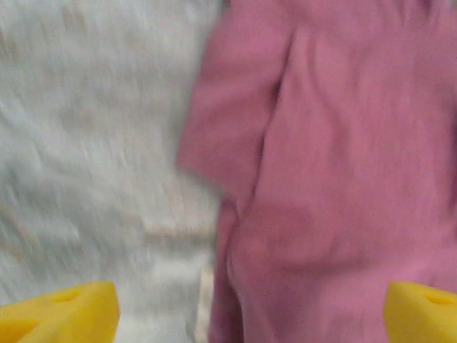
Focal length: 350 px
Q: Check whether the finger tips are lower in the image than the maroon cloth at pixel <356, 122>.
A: yes
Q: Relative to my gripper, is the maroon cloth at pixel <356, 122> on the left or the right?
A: right
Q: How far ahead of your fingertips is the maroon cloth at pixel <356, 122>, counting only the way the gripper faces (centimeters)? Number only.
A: 16.5
